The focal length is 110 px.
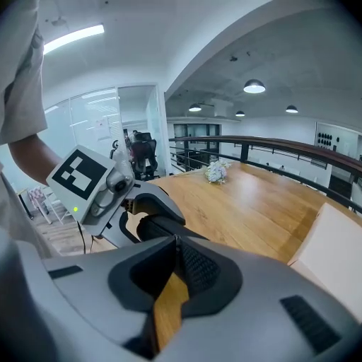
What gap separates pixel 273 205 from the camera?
0.32 meters

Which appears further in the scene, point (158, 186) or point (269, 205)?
point (269, 205)

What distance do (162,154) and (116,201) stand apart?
263.0cm

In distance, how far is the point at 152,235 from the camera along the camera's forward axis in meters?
0.14

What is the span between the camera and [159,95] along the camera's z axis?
2079 mm

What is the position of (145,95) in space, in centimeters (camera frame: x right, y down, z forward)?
(-91.2, -224.4, 226.5)

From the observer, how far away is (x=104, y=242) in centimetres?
23.4

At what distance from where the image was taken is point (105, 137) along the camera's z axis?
6.588 ft

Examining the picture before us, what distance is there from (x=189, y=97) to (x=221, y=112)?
5.247 feet

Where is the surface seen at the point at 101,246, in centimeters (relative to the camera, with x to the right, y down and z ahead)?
(-21.9, 18.0, 22.3)

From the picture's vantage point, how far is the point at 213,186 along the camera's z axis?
499mm

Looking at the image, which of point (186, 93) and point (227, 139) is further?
point (186, 93)

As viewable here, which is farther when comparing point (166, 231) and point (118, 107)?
point (118, 107)

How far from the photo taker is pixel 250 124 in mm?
4743

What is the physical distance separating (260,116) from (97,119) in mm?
6458

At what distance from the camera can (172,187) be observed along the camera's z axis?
52.3cm

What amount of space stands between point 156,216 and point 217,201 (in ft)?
0.96
